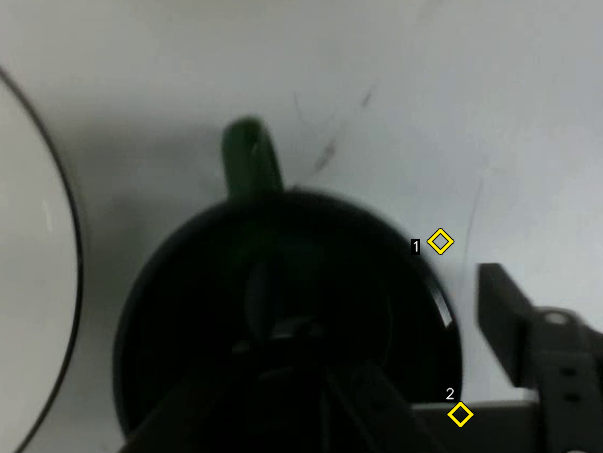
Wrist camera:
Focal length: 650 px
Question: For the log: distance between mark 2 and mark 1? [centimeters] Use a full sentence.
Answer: Taking depth into account, mark 2 and mark 1 are 12.7 centimetres apart.

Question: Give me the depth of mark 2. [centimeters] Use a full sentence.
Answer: The depth of mark 2 is 11.7 centimetres.

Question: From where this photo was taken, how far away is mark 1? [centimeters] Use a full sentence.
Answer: The camera's distance to mark 1 comes out to 23.8 centimetres.

